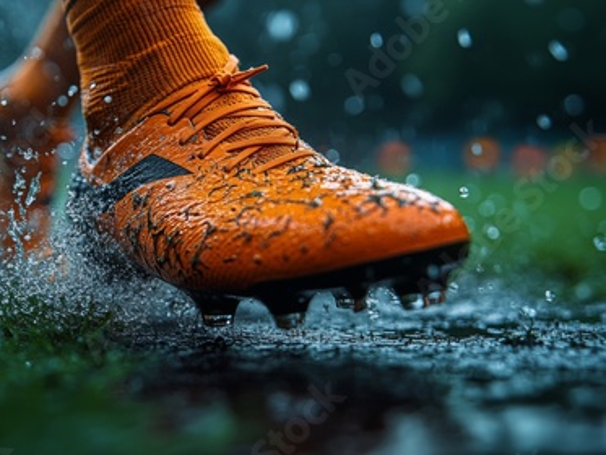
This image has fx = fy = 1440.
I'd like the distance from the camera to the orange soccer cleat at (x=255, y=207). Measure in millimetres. That's 895mm.
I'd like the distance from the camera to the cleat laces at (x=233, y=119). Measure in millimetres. That's 1009mm.
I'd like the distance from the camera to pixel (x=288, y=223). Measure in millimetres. That's 870mm.
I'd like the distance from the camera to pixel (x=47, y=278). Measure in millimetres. That's 1042mm.
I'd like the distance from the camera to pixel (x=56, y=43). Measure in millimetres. That's 1289mm.
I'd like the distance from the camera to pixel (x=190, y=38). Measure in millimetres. That's 1056mm.
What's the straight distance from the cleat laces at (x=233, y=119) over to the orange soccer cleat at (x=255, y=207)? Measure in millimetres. approx 131mm
